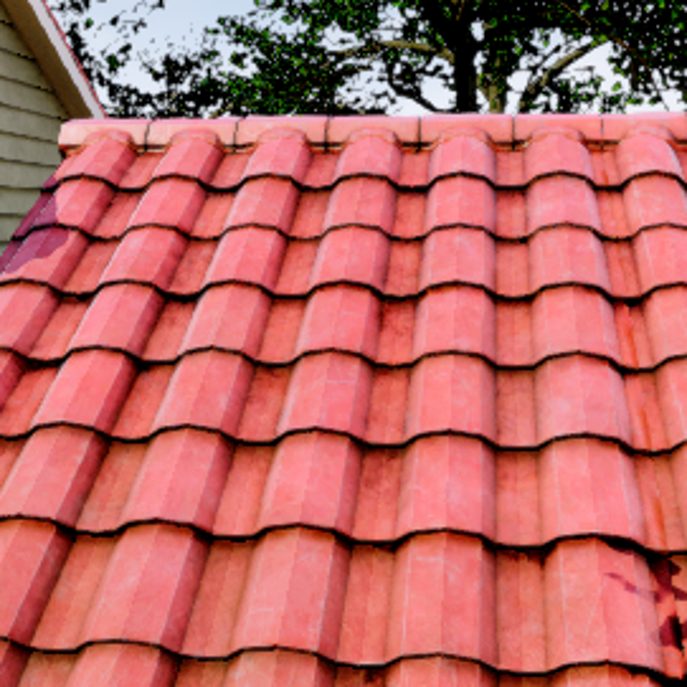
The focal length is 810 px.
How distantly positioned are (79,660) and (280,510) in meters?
0.83

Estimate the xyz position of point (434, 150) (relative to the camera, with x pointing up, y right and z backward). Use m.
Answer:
(1.17, 0.56, -4.70)

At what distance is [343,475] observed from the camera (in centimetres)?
337

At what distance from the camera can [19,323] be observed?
13.5 feet

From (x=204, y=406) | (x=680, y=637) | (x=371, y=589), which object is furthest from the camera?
(x=204, y=406)

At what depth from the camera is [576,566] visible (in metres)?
3.00

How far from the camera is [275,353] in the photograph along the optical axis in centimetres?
388

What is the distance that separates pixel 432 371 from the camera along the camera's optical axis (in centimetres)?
362

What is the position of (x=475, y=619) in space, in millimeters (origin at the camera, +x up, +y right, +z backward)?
(-929, 472, -2936)

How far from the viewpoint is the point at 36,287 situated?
14.1 ft

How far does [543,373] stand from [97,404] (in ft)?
6.43

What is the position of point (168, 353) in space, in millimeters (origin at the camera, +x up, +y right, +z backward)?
(-16, -802, -3962)

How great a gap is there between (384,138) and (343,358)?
169 cm

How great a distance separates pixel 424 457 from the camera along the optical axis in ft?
11.0

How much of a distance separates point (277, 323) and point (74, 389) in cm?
94

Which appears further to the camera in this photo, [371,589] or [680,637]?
[371,589]

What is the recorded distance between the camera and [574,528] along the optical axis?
10.0ft

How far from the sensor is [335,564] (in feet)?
10.4

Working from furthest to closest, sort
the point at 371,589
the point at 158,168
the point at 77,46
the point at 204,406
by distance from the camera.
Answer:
the point at 77,46 → the point at 158,168 → the point at 204,406 → the point at 371,589

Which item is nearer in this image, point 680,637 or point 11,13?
point 680,637

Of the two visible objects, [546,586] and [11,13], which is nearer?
[546,586]

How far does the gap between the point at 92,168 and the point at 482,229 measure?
92.3 inches

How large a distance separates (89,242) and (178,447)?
1582mm
